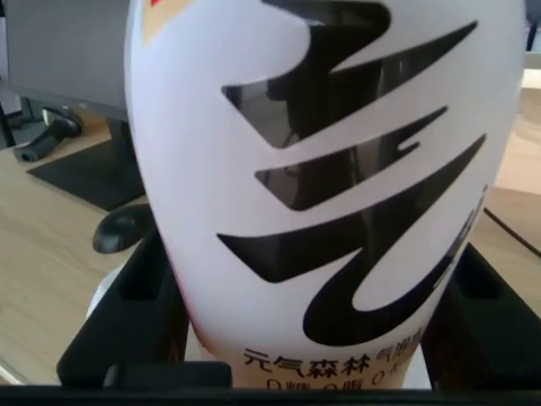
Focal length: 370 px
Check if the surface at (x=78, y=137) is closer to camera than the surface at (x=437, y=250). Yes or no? No
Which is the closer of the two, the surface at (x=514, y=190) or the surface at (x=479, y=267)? Pretty sure it's the surface at (x=479, y=267).
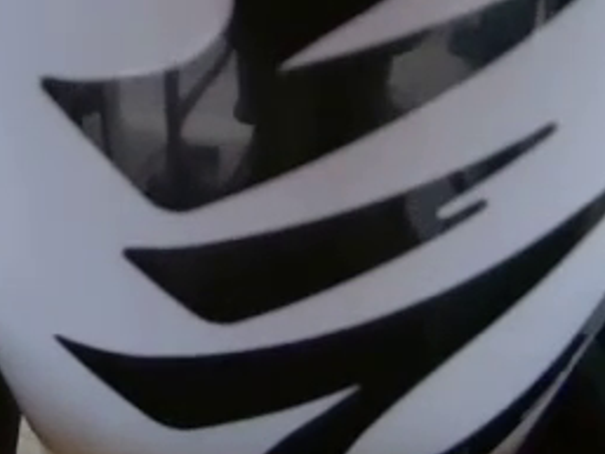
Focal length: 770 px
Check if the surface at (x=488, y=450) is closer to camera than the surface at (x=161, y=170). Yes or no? No
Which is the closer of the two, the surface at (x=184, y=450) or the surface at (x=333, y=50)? Pretty sure it's the surface at (x=333, y=50).
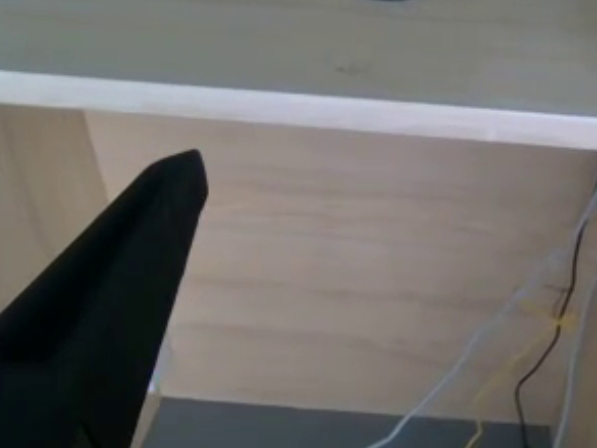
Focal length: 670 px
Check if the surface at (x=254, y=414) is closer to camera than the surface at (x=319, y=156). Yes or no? No
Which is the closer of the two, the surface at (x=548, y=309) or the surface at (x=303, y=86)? Pretty sure it's the surface at (x=303, y=86).
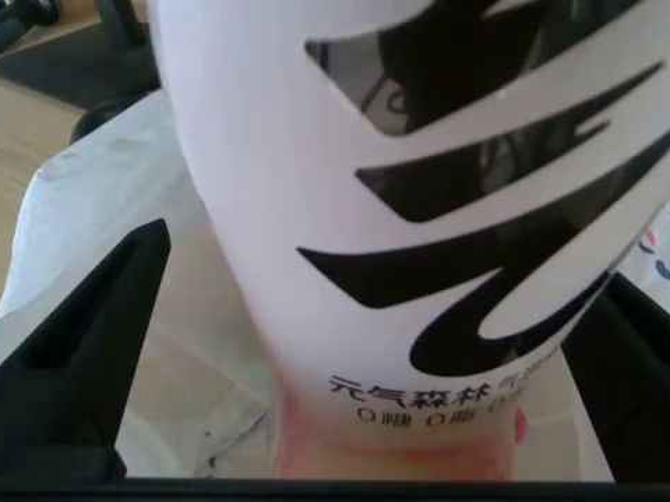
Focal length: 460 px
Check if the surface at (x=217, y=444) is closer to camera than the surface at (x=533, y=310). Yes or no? No
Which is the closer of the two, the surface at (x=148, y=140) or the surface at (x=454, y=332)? Pretty sure it's the surface at (x=454, y=332).
